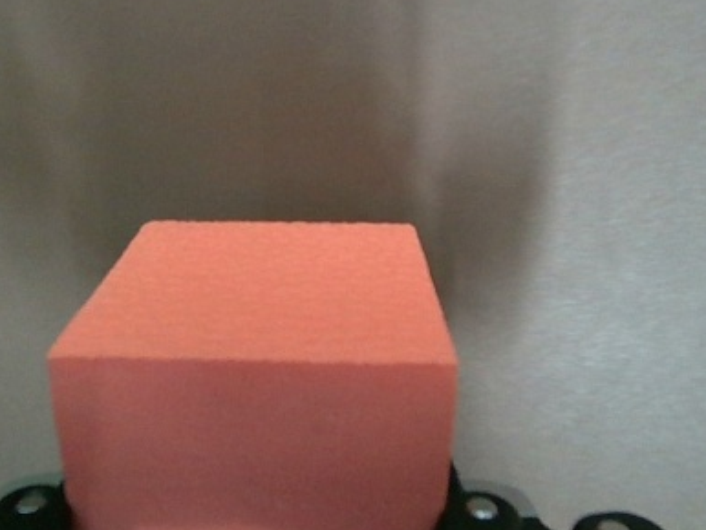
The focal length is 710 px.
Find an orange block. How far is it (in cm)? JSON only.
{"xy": [255, 371], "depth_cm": 9.7}
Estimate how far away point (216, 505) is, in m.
0.104
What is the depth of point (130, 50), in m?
0.165
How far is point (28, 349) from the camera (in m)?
0.192
